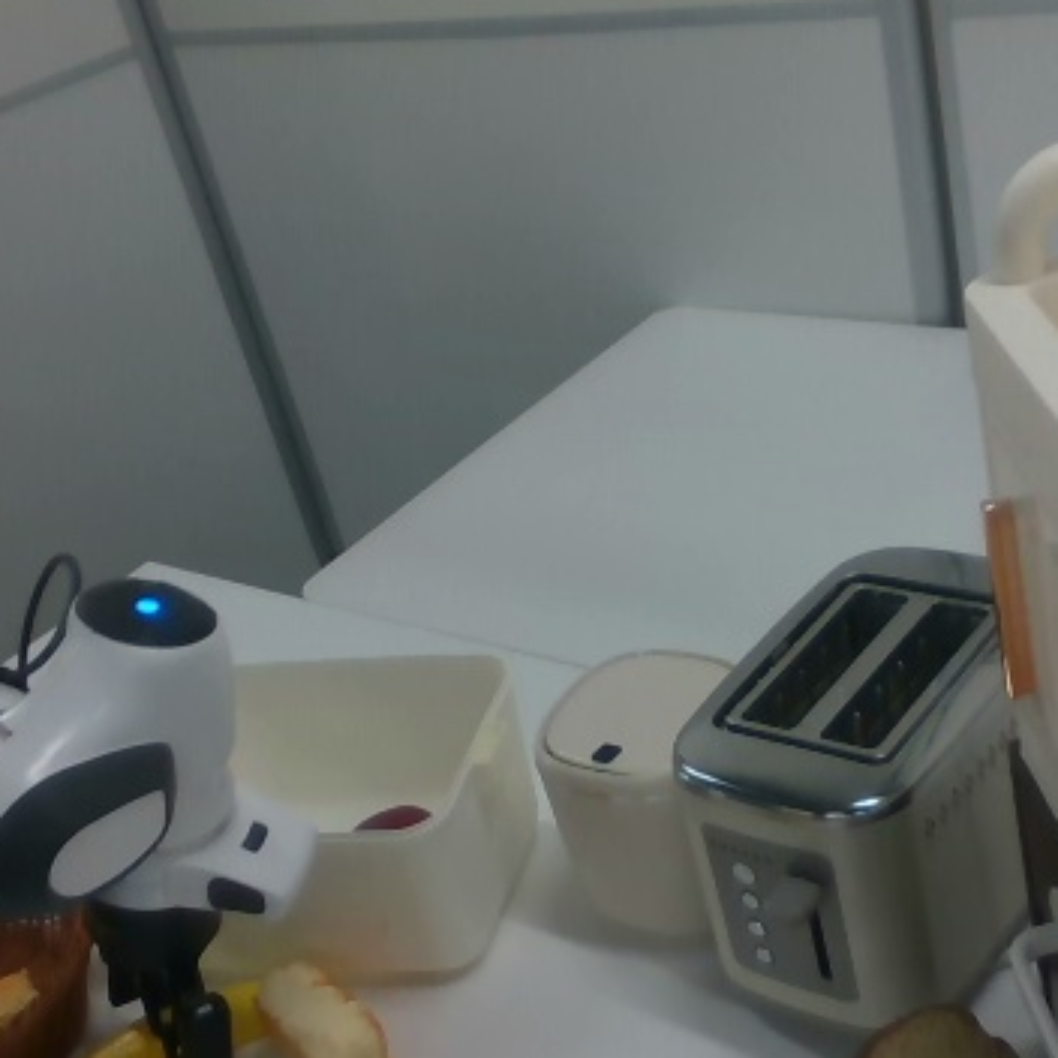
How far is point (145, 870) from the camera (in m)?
0.979
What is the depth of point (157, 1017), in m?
1.065
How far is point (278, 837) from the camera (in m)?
1.016
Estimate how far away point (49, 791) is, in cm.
86.7
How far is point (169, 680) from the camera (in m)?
0.909
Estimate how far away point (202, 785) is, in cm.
97.0
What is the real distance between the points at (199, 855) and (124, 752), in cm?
10.6
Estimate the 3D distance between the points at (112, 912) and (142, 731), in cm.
15.3
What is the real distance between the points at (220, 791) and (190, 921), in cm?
8.8
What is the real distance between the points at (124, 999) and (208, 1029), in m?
0.141
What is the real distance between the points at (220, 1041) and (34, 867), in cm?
22.5
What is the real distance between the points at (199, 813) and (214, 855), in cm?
2.7
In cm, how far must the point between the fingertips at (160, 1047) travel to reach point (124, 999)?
4.4
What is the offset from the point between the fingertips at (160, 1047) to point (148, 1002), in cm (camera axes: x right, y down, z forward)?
1.1, -4.2, -7.4
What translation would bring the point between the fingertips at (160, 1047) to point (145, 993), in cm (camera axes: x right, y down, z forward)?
0.9, -4.8, -7.4
